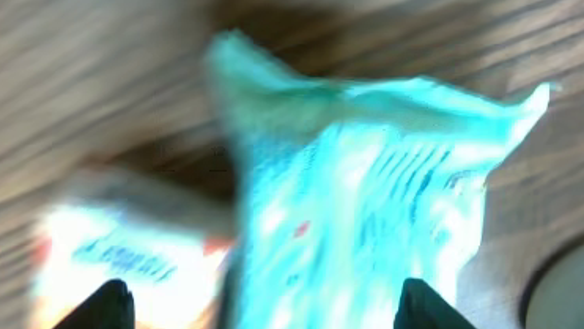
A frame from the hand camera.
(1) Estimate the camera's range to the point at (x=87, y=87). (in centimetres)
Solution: 14.2 centimetres.
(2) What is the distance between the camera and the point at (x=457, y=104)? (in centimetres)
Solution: 12.6 centimetres.
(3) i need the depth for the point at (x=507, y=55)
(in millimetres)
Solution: 146 millimetres.
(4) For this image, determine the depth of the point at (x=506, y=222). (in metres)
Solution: 0.171 metres.
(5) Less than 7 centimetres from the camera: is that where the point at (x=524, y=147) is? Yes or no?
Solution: No.
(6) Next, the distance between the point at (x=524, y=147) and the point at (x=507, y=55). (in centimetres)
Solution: 3.0 centimetres.
